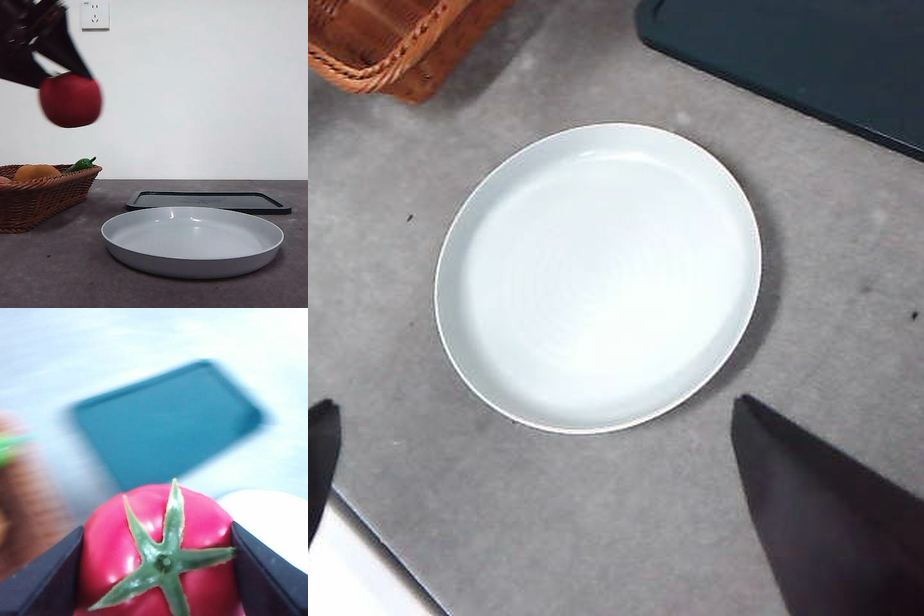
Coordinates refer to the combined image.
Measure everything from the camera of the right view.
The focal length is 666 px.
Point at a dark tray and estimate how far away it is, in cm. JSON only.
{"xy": [850, 18], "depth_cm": 39.5}
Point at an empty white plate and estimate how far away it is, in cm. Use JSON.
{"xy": [598, 277], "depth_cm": 38.3}
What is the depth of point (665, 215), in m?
0.38
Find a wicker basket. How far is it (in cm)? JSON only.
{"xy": [406, 7], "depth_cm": 52.5}
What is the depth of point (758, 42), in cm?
40.9
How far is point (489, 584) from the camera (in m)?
0.34
